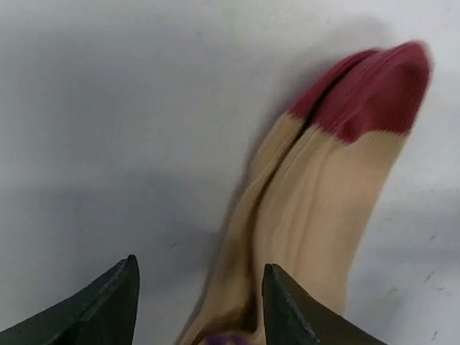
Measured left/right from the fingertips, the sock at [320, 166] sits 4.7 cm right.
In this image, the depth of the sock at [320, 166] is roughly 18.4 cm.
